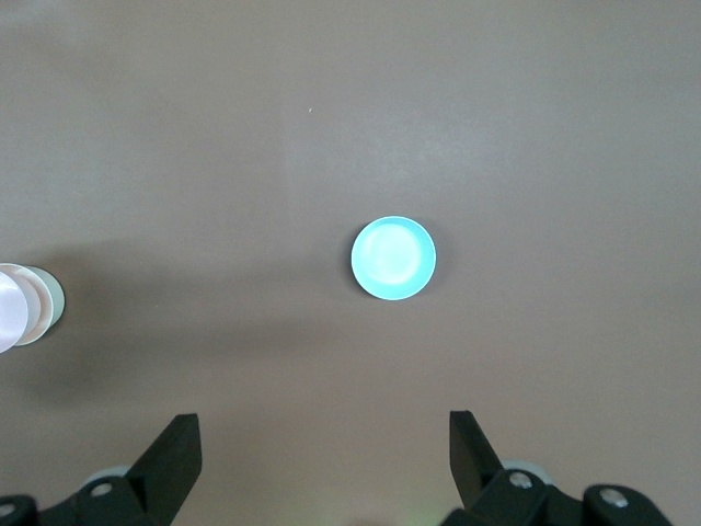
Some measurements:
How far does the camera sit from the surface at column 82, row 277? In cm, please. Just the number. 64.4
Based on this photo, what's the distance between the surface at column 424, row 156 and the surface at column 463, row 94? In cm, please. Just the number. 10.3
Distance of the surface at column 259, row 339 from the lens? In cm, please. Just the number. 66.1
What depth does the camera see the surface at column 232, row 309 at? In cm, please. Just the number. 65.4
Along the viewing direction, how far away is the surface at column 297, row 27? In cm, please. Just the number. 59.2
